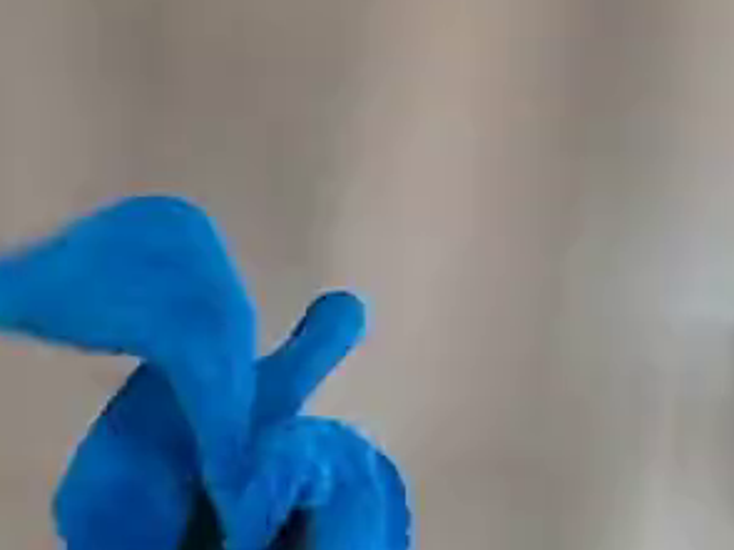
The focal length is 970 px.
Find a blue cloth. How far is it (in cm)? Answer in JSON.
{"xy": [138, 282], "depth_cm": 14.7}
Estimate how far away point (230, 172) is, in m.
0.481
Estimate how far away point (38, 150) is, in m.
0.423
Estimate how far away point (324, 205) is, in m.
0.514
